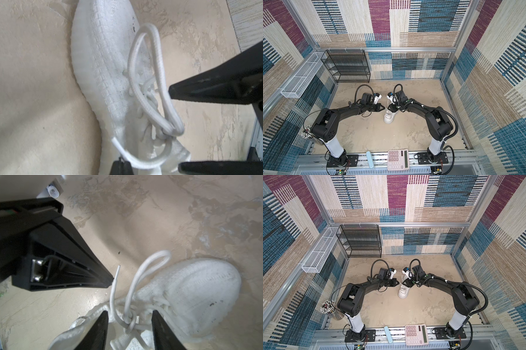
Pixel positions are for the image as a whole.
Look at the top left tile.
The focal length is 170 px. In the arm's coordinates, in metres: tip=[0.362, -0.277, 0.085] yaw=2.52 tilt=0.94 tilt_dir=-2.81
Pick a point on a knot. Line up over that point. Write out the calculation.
Knot: at (174, 130)
Spot straight below the gripper: (71, 154)
Offset right in the image ≈ 0.030 m
Offset up in the image ≈ 0.019 m
Image right, in the arm's axes = (cos(yaw), sin(yaw)) = (cos(2.52), sin(2.52)) = (-0.813, 0.582)
Image up, in the arm's axes = (-sin(yaw), cos(yaw)) = (-0.582, -0.813)
Move = offset right · image right + offset up · image up = 0.030 · (-0.813, 0.582) + 0.019 · (-0.582, -0.813) = (-0.035, 0.002) m
Goal = tip + move = (0.362, -0.277) + (-0.035, 0.002) = (0.327, -0.275) m
Distance to move = √((-0.035)² + 0.002²) = 0.035 m
Already lined up (within 0.02 m)? 0.035 ≥ 0.02, so no
